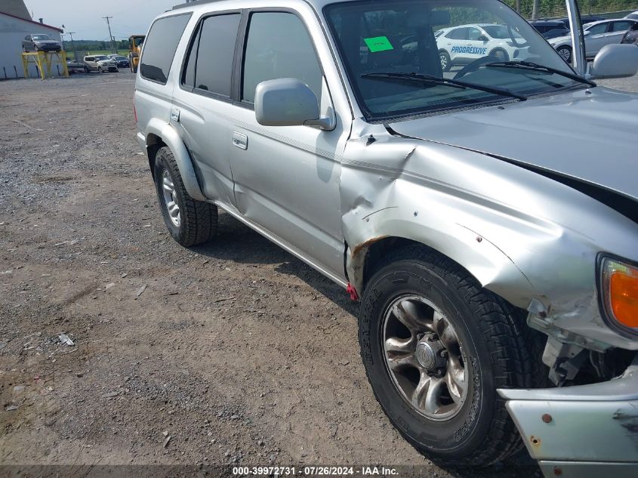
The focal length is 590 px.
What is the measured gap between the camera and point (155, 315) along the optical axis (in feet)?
13.3

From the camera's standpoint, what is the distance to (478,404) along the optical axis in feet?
7.15

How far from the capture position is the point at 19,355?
3.62m

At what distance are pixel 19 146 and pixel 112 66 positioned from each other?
35.4 m

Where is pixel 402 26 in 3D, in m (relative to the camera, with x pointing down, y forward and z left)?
(-1.19, 3.26, -0.47)

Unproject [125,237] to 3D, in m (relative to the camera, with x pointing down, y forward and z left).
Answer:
(-0.01, 5.62, 1.86)

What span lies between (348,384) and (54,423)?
1.52m

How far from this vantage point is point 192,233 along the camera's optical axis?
16.3ft

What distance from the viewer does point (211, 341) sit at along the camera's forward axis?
3.68 meters

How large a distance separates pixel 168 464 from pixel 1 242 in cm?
391

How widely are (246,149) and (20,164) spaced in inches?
265

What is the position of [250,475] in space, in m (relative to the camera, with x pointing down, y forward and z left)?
(1.05, 2.60, 0.31)

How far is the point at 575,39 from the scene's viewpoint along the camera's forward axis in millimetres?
3770

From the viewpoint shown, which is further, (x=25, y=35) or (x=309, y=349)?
(x=25, y=35)

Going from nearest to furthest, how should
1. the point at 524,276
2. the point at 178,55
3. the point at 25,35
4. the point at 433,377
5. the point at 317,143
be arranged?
the point at 524,276
the point at 433,377
the point at 317,143
the point at 178,55
the point at 25,35

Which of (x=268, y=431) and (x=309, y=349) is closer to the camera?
(x=268, y=431)

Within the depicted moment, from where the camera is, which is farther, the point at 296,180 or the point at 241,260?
the point at 241,260

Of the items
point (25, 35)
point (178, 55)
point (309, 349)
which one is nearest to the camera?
point (309, 349)

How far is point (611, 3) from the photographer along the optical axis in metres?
35.0

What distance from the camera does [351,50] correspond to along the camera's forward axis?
9.87 feet

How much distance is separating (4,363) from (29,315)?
0.66 meters

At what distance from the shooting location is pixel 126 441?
9.23 feet

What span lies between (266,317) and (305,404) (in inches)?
39.5
